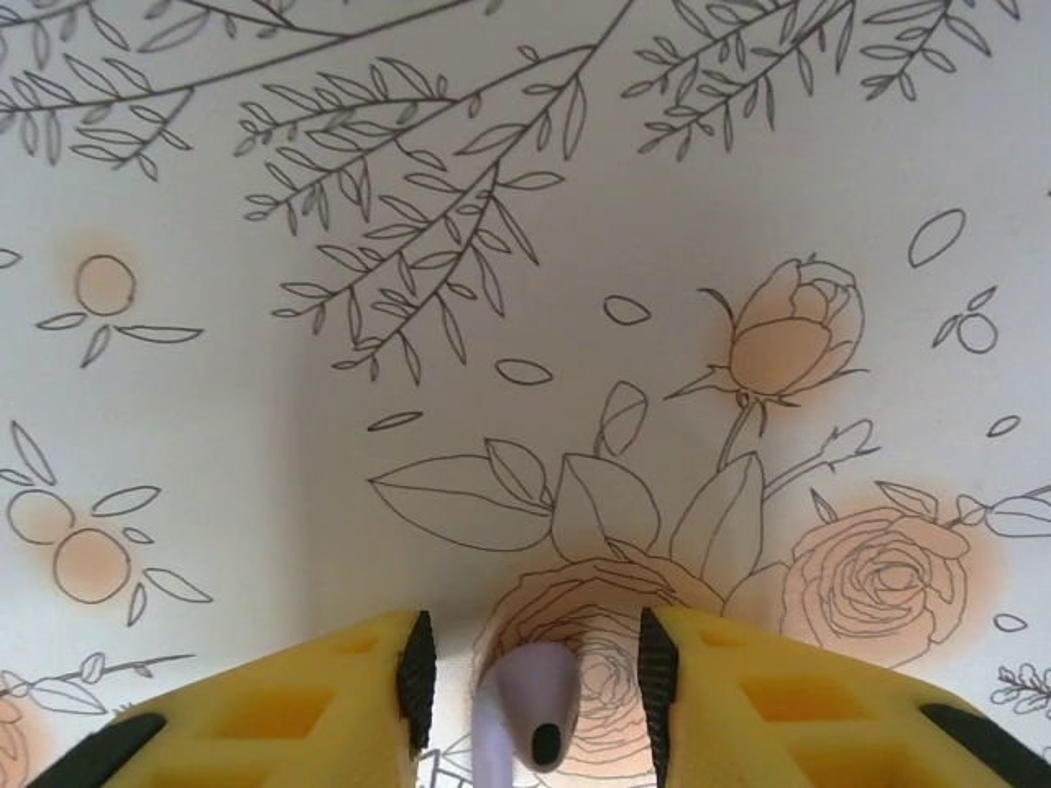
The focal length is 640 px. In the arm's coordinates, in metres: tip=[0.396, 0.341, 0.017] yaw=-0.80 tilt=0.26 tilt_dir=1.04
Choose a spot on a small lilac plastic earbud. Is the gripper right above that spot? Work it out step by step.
Small lilac plastic earbud: pixel (527, 701)
Going straight down, the gripper lands at: (538, 637)
Offset right in the picture ≈ -0.001 m
Offset up in the picture ≈ -0.007 m
Picture right, in the arm's axes = (cos(yaw), sin(yaw)) = (cos(-0.80), sin(-0.80)) = (0.697, -0.717)
Picture up, in the arm's axes = (-sin(yaw), cos(yaw)) = (0.717, 0.697)
Move = offset right * picture right + offset up * picture up = -0.001 * (0.697, -0.717) + (-0.007) * (0.717, 0.697) = (-0.006, -0.004) m
Goal = tip + move = (0.396, 0.341) + (-0.006, -0.004) = (0.390, 0.337) m
Length of the move = sqrt((-0.006)^2 + (-0.004)^2) = 0.007 m
Lined up (within 0.02 m)? 0.007 < 0.02, so yes
